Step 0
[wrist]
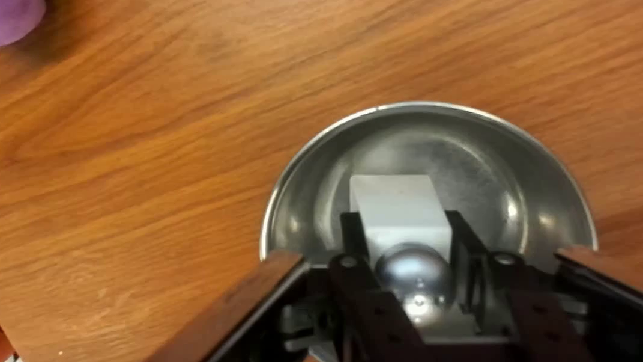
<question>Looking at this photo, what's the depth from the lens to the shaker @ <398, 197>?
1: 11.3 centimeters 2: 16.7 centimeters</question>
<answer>2</answer>
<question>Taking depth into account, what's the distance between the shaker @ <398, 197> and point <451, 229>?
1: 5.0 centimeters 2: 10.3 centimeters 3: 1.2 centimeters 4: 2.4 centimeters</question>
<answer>4</answer>
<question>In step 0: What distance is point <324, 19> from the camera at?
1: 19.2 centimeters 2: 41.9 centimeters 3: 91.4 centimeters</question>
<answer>1</answer>
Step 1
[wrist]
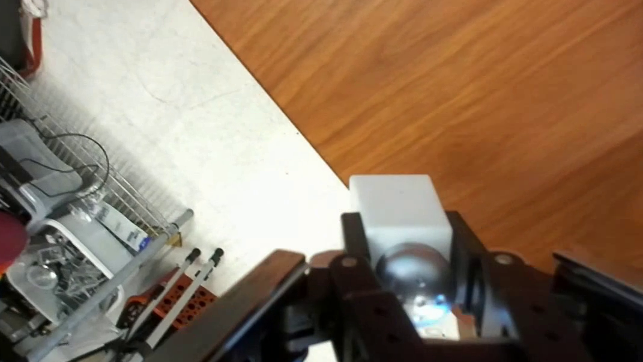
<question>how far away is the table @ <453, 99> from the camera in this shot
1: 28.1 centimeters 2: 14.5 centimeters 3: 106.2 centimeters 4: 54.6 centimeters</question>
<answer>1</answer>
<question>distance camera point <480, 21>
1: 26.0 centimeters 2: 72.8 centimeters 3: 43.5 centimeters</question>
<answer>1</answer>
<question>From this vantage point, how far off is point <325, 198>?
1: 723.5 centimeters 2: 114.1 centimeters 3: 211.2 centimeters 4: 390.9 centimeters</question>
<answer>2</answer>
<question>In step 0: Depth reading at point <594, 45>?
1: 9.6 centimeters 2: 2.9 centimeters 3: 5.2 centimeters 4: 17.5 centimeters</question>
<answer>4</answer>
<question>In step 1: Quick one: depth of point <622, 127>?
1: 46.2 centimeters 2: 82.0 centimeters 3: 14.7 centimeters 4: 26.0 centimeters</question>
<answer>4</answer>
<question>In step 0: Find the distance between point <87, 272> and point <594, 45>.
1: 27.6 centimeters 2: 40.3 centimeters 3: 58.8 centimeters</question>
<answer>1</answer>
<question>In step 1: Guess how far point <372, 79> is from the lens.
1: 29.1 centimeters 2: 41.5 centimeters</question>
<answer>1</answer>
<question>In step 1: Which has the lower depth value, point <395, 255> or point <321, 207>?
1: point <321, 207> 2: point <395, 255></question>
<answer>2</answer>
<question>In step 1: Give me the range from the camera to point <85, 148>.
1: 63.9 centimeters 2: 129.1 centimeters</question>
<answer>2</answer>
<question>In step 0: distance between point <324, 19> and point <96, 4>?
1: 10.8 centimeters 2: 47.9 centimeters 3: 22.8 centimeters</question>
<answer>1</answer>
